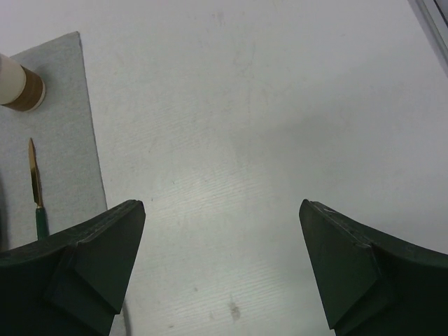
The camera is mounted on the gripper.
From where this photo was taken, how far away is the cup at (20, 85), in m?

0.410

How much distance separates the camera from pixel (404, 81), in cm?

33.6

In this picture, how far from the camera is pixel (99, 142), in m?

0.412

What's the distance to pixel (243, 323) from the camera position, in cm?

33.3

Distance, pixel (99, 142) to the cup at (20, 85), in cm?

14.7

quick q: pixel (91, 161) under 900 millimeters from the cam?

Yes

